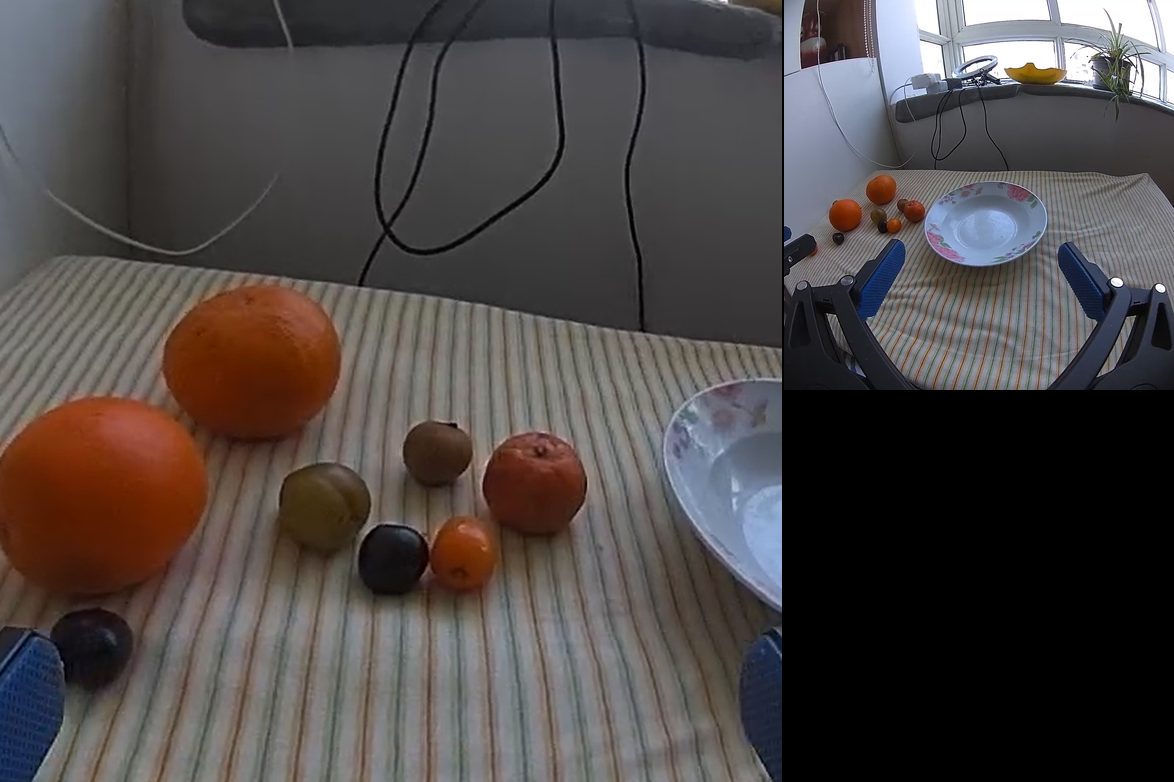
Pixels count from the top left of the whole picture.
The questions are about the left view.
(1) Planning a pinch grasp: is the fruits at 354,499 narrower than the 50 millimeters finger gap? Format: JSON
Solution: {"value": true}
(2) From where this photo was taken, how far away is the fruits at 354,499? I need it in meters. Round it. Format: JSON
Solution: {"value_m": 0.29}
